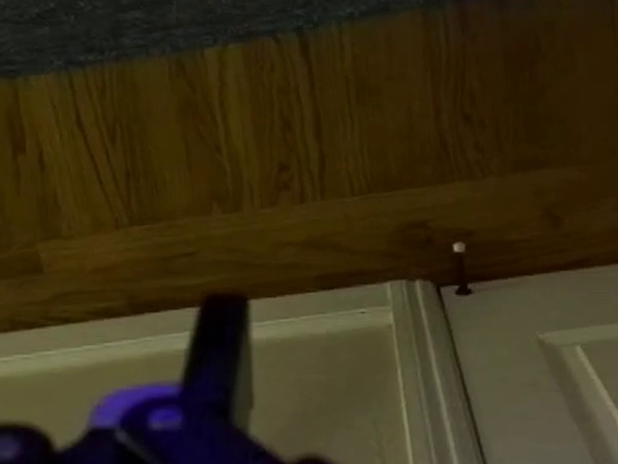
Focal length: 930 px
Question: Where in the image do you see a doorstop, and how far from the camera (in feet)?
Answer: (x=460, y=269), 4 feet

